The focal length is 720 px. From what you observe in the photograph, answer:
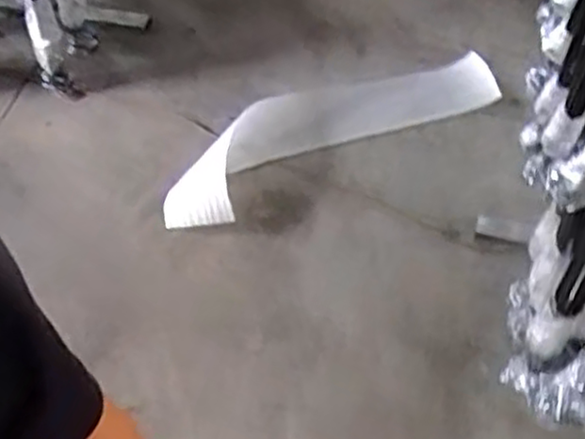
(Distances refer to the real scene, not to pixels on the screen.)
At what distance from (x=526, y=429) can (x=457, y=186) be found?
0.586 m

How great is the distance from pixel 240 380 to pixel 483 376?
0.468 meters

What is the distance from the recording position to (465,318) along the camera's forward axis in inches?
57.44

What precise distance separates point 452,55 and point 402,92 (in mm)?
161

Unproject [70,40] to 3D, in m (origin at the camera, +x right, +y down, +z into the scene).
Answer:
(-0.562, -0.452, 1.848)

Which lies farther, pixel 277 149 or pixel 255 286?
pixel 277 149

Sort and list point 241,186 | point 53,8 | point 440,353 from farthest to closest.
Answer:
1. point 53,8
2. point 241,186
3. point 440,353

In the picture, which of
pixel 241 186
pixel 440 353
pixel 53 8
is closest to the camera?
pixel 440 353

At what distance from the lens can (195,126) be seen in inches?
68.45

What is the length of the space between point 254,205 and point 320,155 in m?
0.249

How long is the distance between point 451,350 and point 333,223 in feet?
1.242

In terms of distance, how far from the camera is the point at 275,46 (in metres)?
1.893

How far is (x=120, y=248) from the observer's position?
4.995 ft

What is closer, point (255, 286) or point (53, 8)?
point (255, 286)

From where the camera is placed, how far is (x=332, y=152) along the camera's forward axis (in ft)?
5.696

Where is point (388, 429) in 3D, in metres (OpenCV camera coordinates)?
(0.180, 0.393, 1.339)

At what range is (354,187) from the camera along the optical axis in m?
1.707

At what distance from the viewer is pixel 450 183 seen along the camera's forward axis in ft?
5.427

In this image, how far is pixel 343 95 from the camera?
178.2 centimetres

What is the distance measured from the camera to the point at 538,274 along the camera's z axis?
130.5 cm

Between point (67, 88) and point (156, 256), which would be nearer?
point (156, 256)

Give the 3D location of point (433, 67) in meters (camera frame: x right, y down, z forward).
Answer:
(0.353, -0.380, 1.777)

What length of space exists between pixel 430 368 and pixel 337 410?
20.0 centimetres
